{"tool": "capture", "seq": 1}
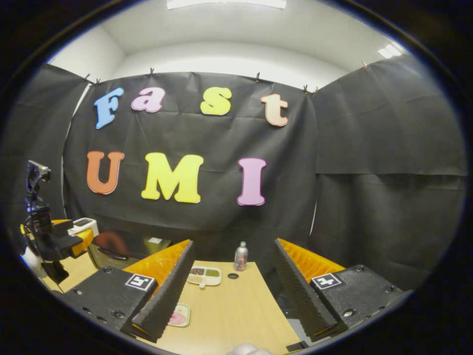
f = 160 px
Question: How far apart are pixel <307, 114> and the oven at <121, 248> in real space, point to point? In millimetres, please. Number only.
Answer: 1364

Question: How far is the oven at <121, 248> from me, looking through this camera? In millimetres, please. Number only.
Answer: 441

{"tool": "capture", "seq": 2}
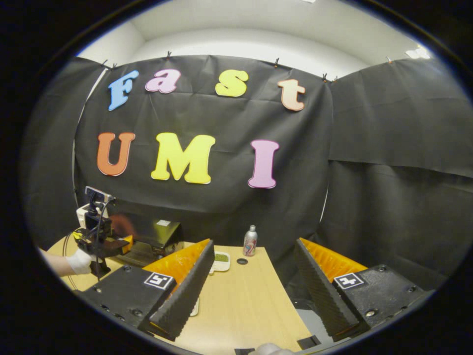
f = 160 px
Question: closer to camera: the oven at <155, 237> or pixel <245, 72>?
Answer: oven at <155, 237>

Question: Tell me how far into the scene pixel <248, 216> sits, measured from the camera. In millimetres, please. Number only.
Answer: 856

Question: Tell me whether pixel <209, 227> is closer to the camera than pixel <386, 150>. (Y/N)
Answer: N

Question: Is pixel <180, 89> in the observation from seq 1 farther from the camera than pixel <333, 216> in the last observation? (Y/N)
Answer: Y

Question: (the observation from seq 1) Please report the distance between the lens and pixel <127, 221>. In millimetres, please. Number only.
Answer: 744

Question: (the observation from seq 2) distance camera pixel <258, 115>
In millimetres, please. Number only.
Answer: 836

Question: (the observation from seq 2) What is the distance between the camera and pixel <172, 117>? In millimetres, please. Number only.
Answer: 823

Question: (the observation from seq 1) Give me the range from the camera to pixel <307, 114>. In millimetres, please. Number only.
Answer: 953

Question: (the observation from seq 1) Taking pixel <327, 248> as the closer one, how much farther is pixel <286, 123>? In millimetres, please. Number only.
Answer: 274

